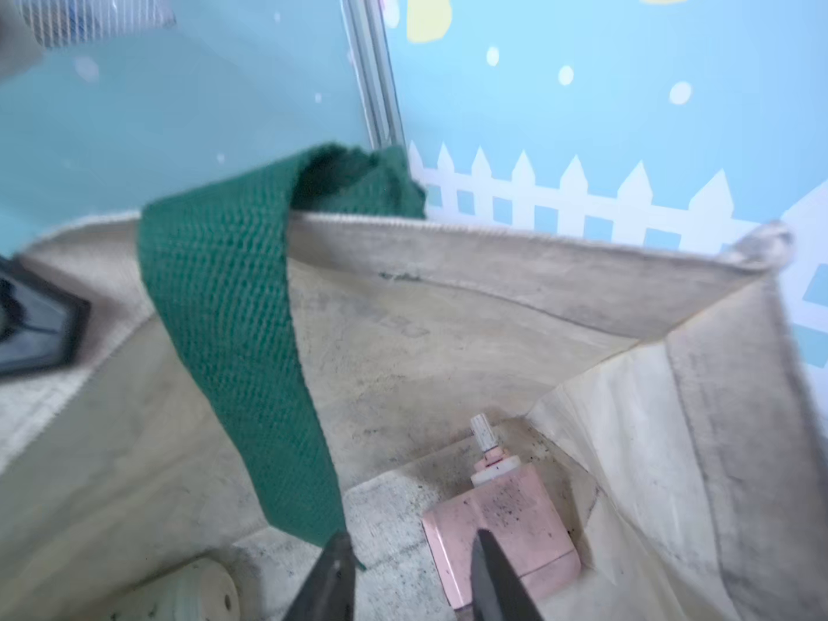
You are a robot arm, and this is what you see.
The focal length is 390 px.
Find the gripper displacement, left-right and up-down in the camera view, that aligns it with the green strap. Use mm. 45 millimetres left, 67 millimetres up
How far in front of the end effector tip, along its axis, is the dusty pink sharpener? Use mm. 78 millimetres
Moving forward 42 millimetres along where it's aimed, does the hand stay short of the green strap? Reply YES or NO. NO
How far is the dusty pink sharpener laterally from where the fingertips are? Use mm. 62 millimetres right
